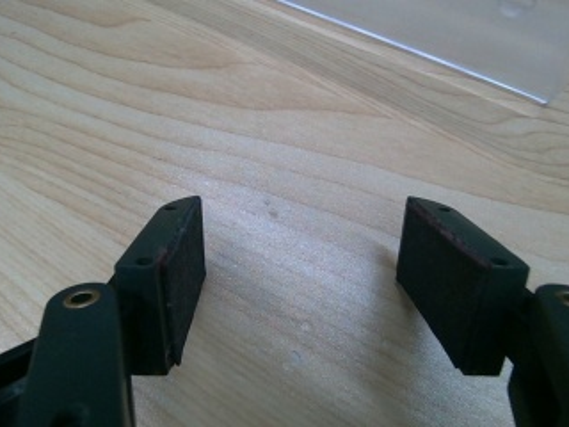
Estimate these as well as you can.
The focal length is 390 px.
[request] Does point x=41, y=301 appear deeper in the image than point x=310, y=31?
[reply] No
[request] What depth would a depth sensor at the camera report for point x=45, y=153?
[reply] 133 mm
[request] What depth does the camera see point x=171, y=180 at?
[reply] 129 mm
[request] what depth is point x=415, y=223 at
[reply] 91 mm
